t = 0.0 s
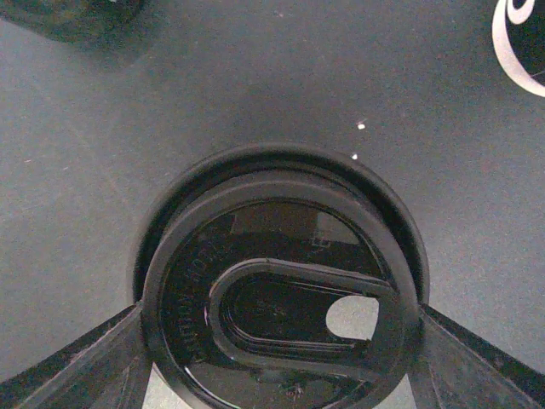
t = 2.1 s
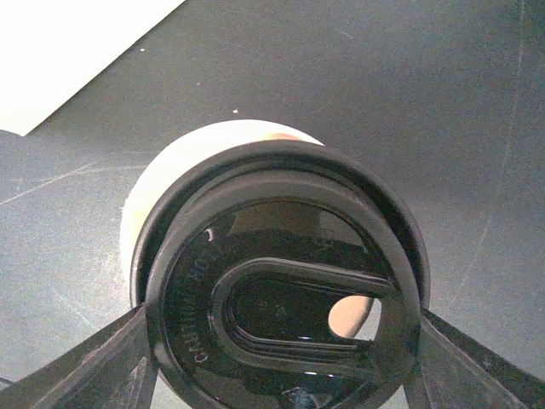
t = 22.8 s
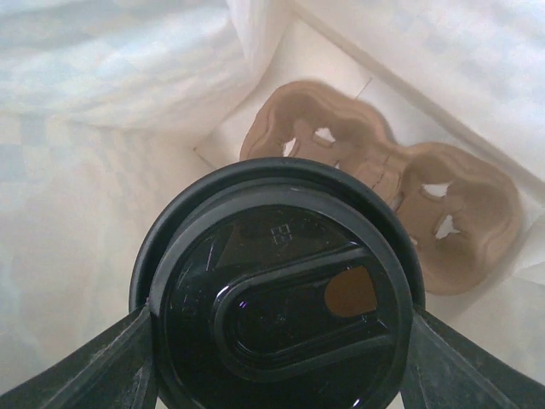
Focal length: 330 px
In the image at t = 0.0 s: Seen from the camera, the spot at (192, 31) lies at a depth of 15 centimetres.
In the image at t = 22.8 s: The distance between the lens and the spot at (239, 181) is 10 centimetres.
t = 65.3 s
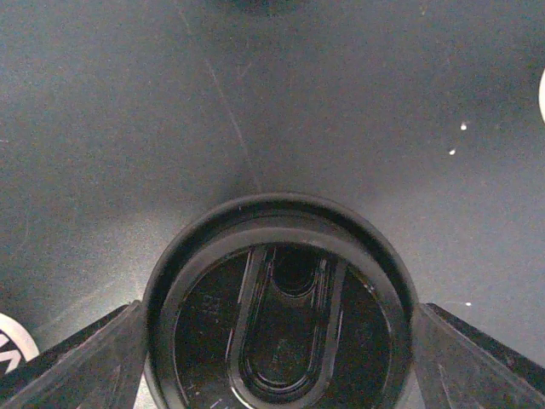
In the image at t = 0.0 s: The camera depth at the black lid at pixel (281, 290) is 9 centimetres.
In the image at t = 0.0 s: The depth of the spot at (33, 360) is 17 centimetres.
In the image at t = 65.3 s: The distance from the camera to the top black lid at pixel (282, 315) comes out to 9 centimetres.
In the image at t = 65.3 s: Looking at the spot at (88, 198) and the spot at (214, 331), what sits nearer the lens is the spot at (214, 331).
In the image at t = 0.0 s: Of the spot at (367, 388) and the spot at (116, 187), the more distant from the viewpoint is the spot at (116, 187).
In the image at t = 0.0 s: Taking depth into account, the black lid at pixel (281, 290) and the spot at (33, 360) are 16 centimetres apart.
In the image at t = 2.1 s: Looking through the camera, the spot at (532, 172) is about 19 centimetres away.
